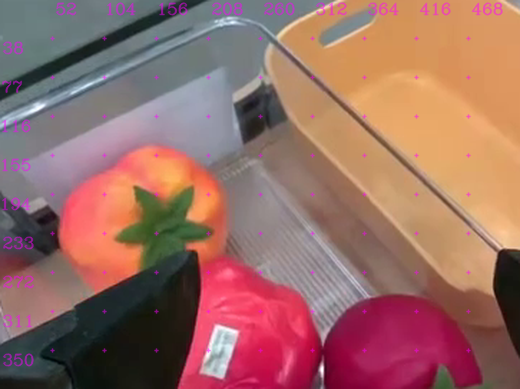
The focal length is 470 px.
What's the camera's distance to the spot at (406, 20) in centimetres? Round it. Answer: The spot at (406, 20) sits 30 centimetres from the camera.
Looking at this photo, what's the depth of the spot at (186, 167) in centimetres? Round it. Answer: The distance from the camera to the spot at (186, 167) is 23 centimetres.
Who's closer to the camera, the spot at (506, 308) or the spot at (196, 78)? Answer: Weighing the spot at (506, 308) against the spot at (196, 78) for camera distance, the nearer is the spot at (506, 308).
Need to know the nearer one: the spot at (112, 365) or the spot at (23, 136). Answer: Of the spot at (112, 365) and the spot at (23, 136), the one in front from the camera's view is the spot at (112, 365).
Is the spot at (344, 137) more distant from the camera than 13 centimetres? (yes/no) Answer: yes
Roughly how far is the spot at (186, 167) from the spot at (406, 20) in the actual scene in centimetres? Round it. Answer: The direct distance between the spot at (186, 167) and the spot at (406, 20) works out to 18 centimetres.
